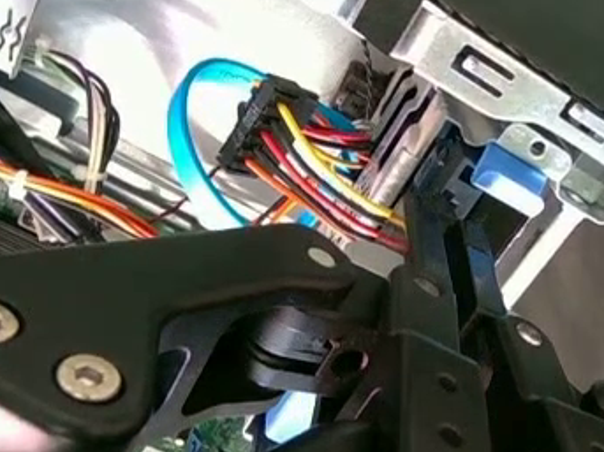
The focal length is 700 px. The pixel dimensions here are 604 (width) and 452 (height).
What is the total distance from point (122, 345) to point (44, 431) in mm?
14

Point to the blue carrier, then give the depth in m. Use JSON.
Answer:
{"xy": [504, 189], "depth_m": 0.151}

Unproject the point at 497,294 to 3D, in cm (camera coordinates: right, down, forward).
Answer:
(3.8, 1.3, 13.1)

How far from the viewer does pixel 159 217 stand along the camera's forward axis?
1.099ft

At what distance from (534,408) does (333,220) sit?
8.2 centimetres

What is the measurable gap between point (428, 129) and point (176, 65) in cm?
17.5

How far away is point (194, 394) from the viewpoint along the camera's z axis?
0.107 metres

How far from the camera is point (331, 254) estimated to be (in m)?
0.115

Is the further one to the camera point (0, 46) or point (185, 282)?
point (0, 46)

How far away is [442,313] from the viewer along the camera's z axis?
114 millimetres

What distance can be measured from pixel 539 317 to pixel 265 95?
0.168 meters

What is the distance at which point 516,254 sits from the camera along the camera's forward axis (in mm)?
167

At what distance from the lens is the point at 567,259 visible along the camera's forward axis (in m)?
0.277

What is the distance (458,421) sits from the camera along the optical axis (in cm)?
8.4

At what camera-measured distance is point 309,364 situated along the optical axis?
0.113m

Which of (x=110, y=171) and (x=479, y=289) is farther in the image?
(x=110, y=171)

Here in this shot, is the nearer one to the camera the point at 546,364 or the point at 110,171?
the point at 546,364

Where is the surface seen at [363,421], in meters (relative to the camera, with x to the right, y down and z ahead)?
(0.008, 0.025, 0.089)
